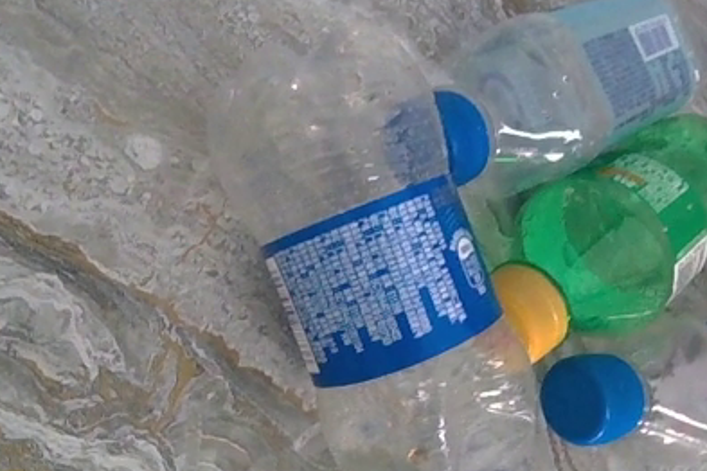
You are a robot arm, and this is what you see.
Would tapping the blue cap near (594, 396) from the left move it closer to the middle of the image?

no

Exchanging the blue cap near (594, 396) with the blue-labelled bottle near (326, 142), does the blue cap near (594, 396) travel toward the image's left or right side?

left

To push the blue-labelled bottle near (326, 142) closer to the green bottle near (617, 234), which way in the camera image should the gripper shove it, left or right?

right

